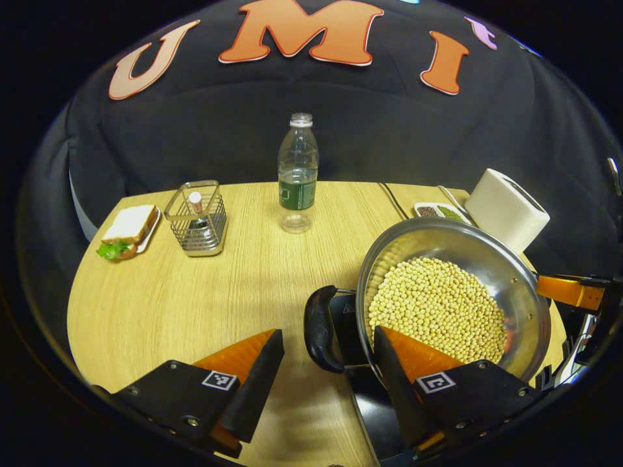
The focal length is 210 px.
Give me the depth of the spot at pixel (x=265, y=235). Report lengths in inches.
15.7 inches
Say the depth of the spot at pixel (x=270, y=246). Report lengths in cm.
38.0 centimeters
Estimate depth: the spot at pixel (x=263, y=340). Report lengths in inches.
4.9 inches
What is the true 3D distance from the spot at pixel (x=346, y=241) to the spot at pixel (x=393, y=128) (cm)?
33.6 centimeters
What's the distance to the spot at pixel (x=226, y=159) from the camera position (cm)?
45.0 centimeters
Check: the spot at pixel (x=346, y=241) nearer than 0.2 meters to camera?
no
